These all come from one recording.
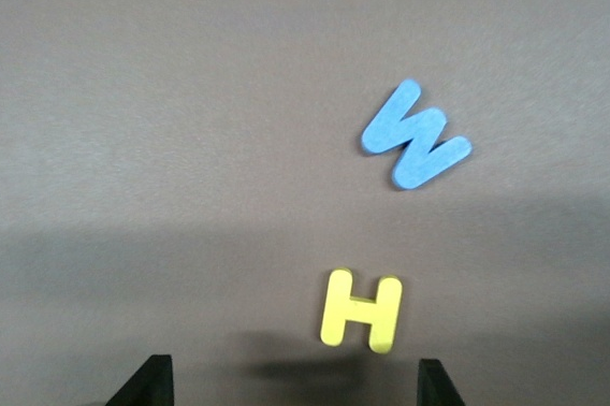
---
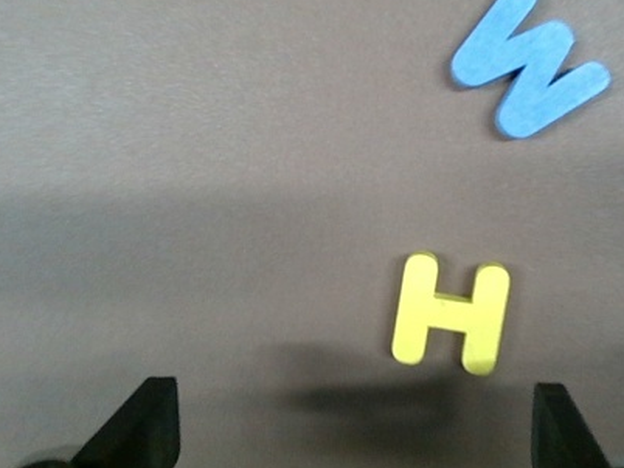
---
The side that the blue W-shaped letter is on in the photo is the right.
